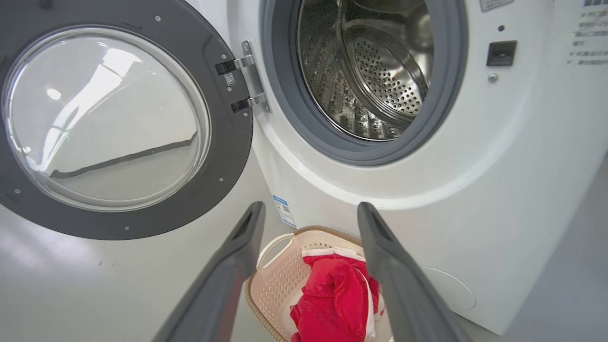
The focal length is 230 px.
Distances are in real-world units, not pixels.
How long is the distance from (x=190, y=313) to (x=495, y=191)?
0.337 meters

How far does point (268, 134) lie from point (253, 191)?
543mm

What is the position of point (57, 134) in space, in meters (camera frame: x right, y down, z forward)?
(-0.389, -0.088, 0.353)

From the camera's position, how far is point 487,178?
27.1 cm

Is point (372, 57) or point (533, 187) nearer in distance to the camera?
point (533, 187)

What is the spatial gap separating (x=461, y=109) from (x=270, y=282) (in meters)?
0.480

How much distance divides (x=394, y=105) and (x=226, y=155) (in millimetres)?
519

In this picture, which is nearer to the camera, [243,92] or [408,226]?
[408,226]

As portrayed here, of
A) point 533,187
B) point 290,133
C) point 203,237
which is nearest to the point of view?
point 533,187

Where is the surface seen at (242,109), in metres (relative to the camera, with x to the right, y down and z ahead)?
(-0.129, -0.172, 0.492)

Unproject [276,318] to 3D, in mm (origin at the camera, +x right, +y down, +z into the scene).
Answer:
(-58, 283, 506)

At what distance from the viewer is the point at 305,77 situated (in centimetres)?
51.5

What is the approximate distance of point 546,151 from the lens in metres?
0.218

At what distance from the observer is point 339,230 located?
56.4 centimetres

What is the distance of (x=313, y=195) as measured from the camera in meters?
0.560

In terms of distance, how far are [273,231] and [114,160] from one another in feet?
1.662

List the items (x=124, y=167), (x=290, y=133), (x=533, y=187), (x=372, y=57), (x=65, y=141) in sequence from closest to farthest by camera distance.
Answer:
(x=533, y=187) → (x=65, y=141) → (x=124, y=167) → (x=290, y=133) → (x=372, y=57)

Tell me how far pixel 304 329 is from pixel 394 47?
2.363 ft

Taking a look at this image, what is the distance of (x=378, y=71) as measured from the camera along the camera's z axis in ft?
2.271

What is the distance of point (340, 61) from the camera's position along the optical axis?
0.730 metres

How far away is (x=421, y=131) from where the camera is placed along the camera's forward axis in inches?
12.38

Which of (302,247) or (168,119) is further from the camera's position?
(302,247)

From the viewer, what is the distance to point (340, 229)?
21.97 inches
